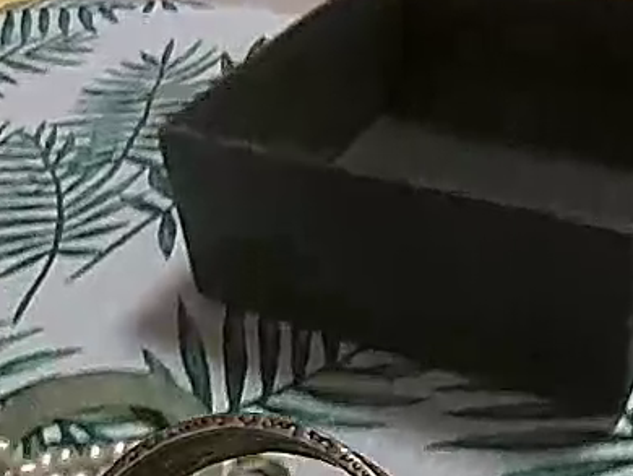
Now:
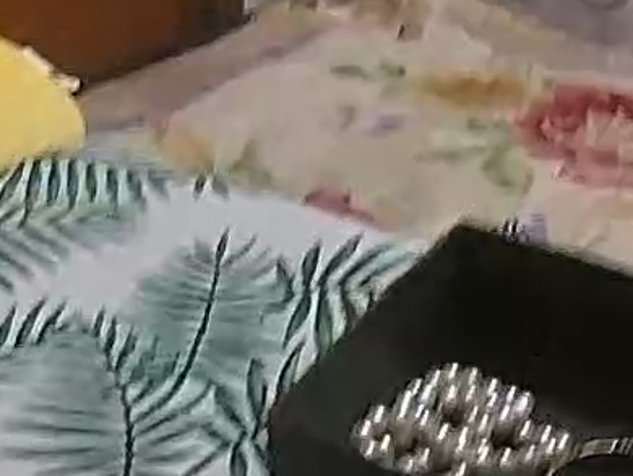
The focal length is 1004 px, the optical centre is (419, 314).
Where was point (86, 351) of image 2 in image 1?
[26, 156]
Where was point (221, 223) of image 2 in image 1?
[168, 33]
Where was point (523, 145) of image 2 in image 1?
hidden
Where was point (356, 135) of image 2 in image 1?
hidden
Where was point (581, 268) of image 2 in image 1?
out of view
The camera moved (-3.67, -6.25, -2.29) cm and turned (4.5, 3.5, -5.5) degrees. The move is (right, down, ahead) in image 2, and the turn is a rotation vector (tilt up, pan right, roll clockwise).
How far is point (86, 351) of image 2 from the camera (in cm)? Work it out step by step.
Same point in image 1: (26, 156)
Lens distortion: too large to triangulate
Depth ~ 37.8 cm
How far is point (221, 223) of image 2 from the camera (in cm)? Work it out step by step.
Same point in image 1: (168, 33)
Lens distortion: too large to triangulate
Depth ~ 45.8 cm
